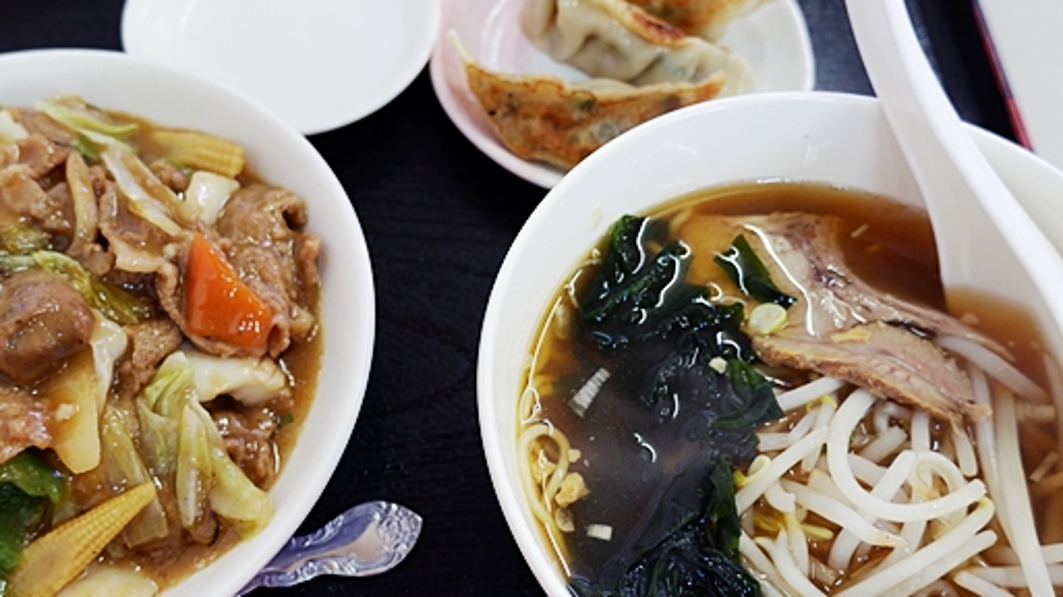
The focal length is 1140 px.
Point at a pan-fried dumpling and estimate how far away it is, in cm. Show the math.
Location: (572, 110)
Edges: (483, 110), (717, 94)
Apparent span = √((717 - 483)² + (110 - 94)²) = 235 px
True span ≈ 7.0 cm
Distance from the camera = focal length × true span / apparent span = 1140 × 7.0 / 235 = 34.0 cm
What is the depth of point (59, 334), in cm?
25.5
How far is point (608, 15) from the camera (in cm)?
36.2
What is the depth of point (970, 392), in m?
0.252
